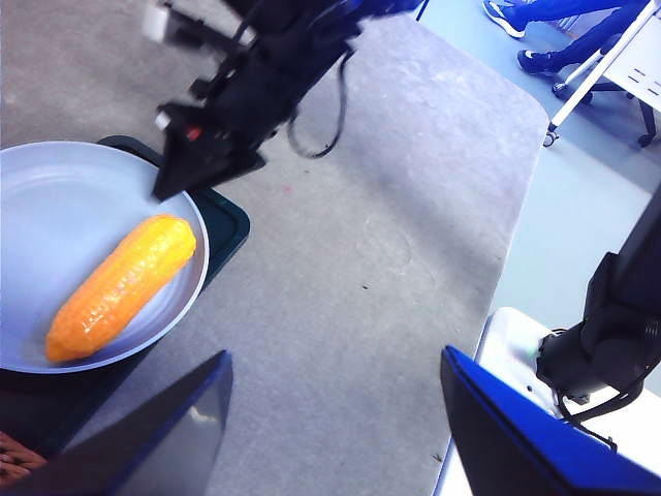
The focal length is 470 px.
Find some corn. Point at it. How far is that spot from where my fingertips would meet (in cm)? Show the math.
Where the fingertips would meet: at (341, 361), depth ≈ 12.3 cm
Corn: at (159, 247), depth ≈ 37.4 cm
Ahead = object depth − fingertip depth = 37.4 − 12.3 = 25.1 cm
Right of the fingertips ≈ -14.3 cm
Down from the fingertips ≈ -3.1 cm
Straight-line distance = √(ahead² + right² + down²) = √(25.1² + (-14.3)² + (-3.1)²) = 29.1 cm
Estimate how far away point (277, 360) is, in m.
0.402
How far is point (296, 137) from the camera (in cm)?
55.9
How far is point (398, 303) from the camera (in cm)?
47.9
